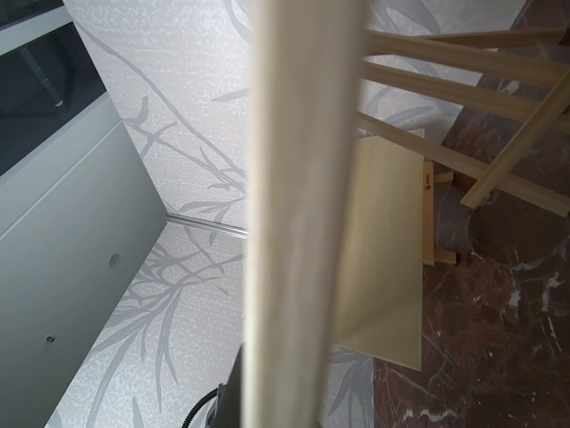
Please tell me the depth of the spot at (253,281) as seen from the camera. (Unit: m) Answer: 0.062 m
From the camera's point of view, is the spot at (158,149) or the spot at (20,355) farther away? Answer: The spot at (20,355)
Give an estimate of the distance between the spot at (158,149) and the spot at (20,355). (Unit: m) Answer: 1.726 m
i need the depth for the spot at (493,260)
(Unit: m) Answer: 0.374 m
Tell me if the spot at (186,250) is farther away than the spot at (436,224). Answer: Yes
